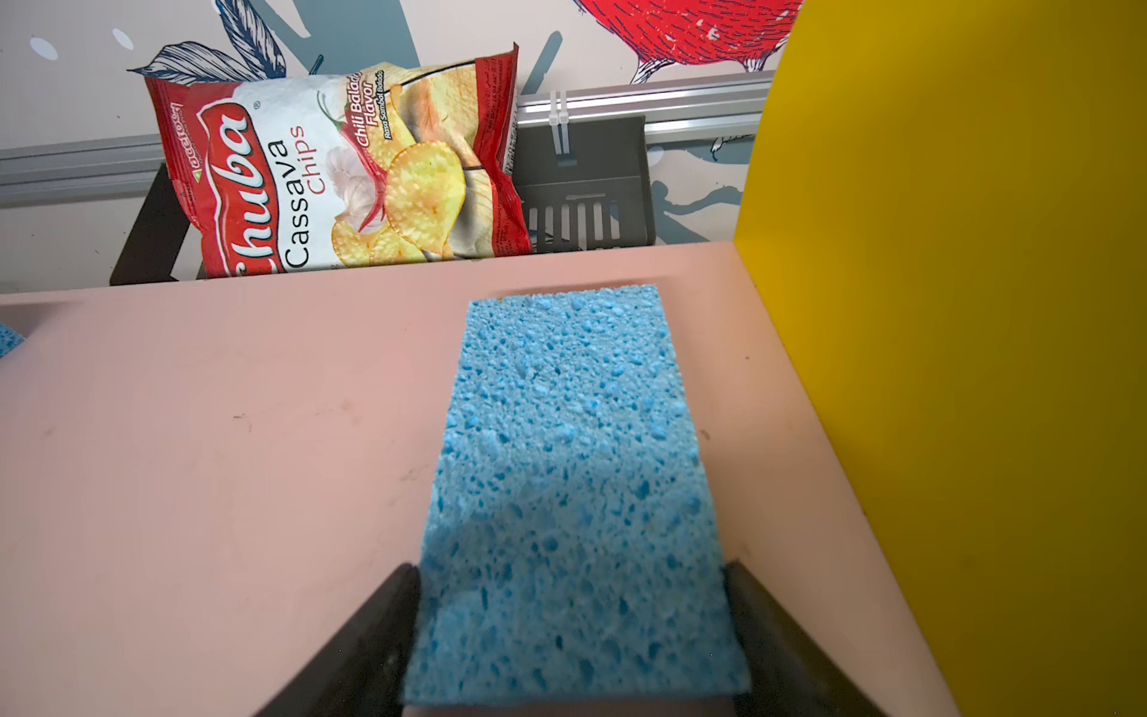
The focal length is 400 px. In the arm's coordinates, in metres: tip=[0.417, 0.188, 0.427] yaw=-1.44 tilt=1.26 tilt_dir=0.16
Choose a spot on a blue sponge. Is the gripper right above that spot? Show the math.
Blue sponge: pixel (572, 485)
Going straight down, the gripper lands at: (567, 582)
Error right in the picture ≈ 0.001 m
Error up in the picture ≈ 0.019 m
Picture right, in the arm's axes = (cos(yaw), sin(yaw)) = (cos(-1.44), sin(-1.44)) = (0.130, -0.991)
Picture up, in the arm's axes = (-sin(yaw), cos(yaw)) = (0.991, 0.130)
Move = error right × picture right + error up × picture up = 0.001 × (0.130, -0.991) + 0.019 × (0.991, 0.130) = (0.019, 0.001) m
Goal = tip + move = (0.417, 0.188) + (0.019, 0.001) = (0.436, 0.189) m
Distance to move = √(0.019² + 0.001²) = 0.019 m
Lined up (within 0.02 m)? 0.019 < 0.02, so yes
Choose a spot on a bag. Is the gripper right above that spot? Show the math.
Bag: pixel (347, 168)
Going straight down, the gripper lands at: (567, 582)
Error right in the picture ≈ -0.154 m
Error up in the picture ≈ 0.253 m
Picture right, in the arm's axes = (cos(yaw), sin(yaw)) = (cos(-1.44), sin(-1.44)) = (0.130, -0.991)
Picture up, in the arm's axes = (-sin(yaw), cos(yaw)) = (0.991, 0.130)
Move = error right × picture right + error up × picture up = -0.154 × (0.130, -0.991) + 0.253 × (0.991, 0.130) = (0.231, 0.186) m
Goal = tip + move = (0.417, 0.188) + (0.231, 0.186) = (0.648, 0.374) m
Distance to move = √(0.231² + 0.186²) = 0.297 m
Lined up (within 0.02 m)? 0.297 ≥ 0.02, so no
